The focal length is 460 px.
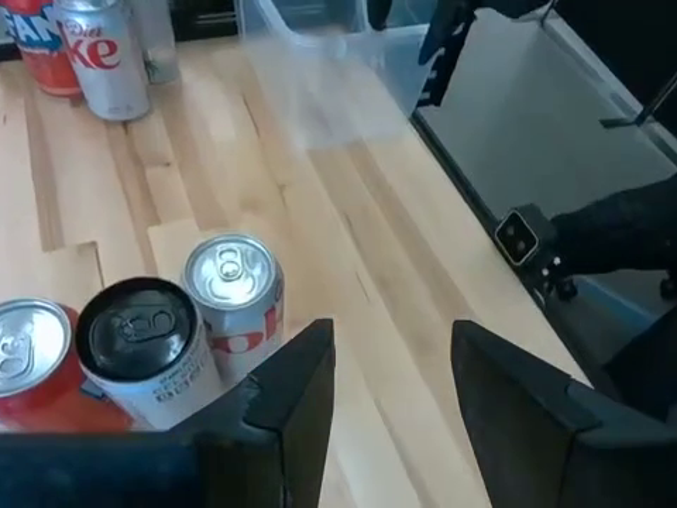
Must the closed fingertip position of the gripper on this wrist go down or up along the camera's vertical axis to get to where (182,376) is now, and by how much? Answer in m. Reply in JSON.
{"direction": "down", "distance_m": 0.038}

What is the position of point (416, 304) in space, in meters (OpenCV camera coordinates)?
(0.073, 0.046, 0.420)

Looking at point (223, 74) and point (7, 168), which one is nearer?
point (7, 168)

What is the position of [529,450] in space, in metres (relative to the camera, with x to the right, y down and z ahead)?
(0.029, 0.030, 0.069)

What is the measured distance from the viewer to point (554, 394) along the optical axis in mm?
67

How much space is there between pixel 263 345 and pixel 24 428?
0.447 feet

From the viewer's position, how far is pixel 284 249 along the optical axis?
43.5cm

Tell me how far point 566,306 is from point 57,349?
0.417 m

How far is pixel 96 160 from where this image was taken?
46.7 cm

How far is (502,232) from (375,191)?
137mm

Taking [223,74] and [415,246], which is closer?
[415,246]

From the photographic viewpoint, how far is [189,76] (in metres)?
0.554

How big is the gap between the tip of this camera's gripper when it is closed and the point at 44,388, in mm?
210

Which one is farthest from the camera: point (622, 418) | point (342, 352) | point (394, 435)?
point (342, 352)

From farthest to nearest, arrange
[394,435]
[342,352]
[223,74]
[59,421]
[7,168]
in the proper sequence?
1. [223,74]
2. [7,168]
3. [342,352]
4. [394,435]
5. [59,421]

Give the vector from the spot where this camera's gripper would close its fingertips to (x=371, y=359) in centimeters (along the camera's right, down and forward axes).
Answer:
(1.5, 6.9, 27.6)

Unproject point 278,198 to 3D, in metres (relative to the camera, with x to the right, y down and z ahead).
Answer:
(-0.060, -0.057, 0.468)

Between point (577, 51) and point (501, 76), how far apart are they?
52.2 centimetres

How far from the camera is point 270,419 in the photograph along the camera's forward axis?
6.1 centimetres

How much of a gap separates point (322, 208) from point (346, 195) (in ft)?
0.105

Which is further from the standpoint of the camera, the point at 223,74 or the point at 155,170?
the point at 223,74

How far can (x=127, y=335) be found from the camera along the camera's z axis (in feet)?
0.706

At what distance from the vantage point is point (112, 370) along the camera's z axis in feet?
0.679

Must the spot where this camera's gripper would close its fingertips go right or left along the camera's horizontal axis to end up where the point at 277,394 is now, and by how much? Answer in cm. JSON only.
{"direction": "left", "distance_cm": 2.3}

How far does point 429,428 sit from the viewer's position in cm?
35.9

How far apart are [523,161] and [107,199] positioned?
5.820 ft

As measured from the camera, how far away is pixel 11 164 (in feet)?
1.481
